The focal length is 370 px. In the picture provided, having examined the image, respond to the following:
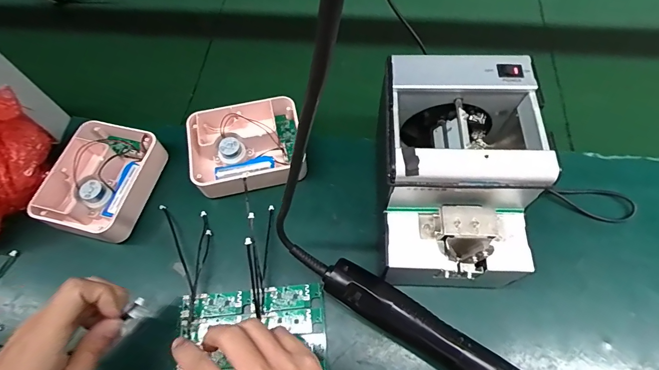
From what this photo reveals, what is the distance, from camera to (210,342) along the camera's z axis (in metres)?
0.27

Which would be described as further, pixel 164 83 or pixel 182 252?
pixel 164 83

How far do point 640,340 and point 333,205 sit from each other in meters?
0.33

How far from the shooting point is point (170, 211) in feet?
1.41

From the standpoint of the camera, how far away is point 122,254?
1.390 feet

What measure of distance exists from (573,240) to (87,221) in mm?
537

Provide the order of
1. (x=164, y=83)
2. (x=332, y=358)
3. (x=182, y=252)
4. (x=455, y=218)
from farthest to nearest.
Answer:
(x=164, y=83) > (x=182, y=252) > (x=332, y=358) > (x=455, y=218)

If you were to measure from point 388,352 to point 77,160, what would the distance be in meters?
0.40

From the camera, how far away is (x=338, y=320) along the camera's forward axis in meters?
0.37

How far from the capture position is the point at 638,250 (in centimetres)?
38.9

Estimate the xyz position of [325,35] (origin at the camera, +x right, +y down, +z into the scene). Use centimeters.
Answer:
(-0.1, -4.7, 11.5)

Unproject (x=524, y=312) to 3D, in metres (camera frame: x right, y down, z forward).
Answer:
(0.203, 0.132, 0.382)

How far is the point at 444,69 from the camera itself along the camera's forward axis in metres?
0.32

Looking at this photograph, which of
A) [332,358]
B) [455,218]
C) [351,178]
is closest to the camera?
[455,218]

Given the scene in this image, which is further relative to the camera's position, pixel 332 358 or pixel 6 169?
pixel 6 169

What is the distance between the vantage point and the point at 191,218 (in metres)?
0.42

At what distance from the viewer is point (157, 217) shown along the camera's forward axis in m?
0.43

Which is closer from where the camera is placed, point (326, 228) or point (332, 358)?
point (332, 358)

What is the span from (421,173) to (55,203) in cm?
40.3

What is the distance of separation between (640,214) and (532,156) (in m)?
0.23

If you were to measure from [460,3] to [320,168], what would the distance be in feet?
1.62

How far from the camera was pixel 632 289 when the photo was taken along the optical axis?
37.1 cm

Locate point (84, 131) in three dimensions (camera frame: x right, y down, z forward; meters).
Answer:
(-0.287, -0.062, 0.432)
